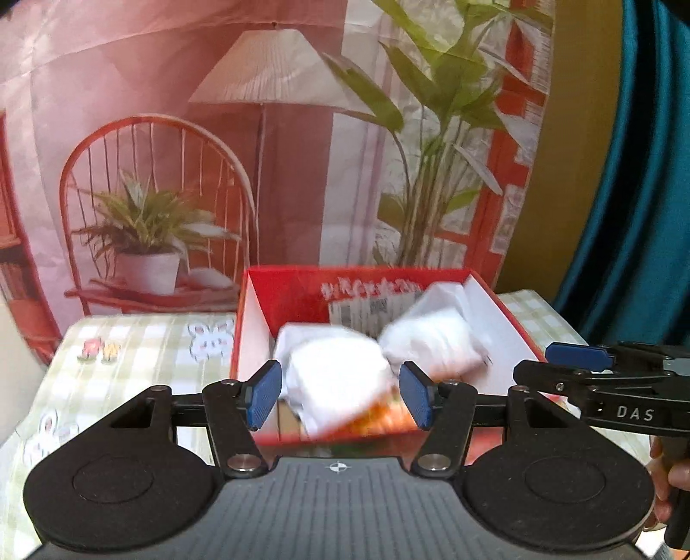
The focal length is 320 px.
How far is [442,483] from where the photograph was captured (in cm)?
5.3

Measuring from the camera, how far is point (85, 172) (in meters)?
0.41

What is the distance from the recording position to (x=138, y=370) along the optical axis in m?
0.37

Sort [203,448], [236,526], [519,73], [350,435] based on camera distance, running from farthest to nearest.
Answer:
[519,73] > [203,448] > [350,435] > [236,526]

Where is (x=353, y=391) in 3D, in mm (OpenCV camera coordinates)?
(14, 96, 301)

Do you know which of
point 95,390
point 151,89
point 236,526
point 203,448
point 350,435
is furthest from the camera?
point 151,89

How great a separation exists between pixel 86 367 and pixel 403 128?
1.985 ft

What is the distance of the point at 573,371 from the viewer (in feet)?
0.47

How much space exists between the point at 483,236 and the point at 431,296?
0.27 meters

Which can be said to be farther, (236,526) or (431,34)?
(431,34)

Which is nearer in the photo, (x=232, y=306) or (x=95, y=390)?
(x=95, y=390)

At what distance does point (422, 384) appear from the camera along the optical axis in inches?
4.31

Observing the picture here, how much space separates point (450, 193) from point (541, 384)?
44.0 centimetres

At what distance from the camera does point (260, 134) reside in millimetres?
439

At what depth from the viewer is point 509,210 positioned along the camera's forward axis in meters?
0.56

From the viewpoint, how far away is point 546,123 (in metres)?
0.48

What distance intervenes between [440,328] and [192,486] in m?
0.31

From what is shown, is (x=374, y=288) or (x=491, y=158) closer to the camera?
(x=374, y=288)

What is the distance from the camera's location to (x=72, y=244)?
0.47 metres

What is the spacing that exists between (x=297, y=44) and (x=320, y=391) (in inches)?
18.05

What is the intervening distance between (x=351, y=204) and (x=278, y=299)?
0.725ft

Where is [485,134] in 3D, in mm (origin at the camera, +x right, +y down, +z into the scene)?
(253, -271, 472)

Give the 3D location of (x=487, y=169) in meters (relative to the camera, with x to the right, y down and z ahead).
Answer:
(0.267, -0.219, 0.508)
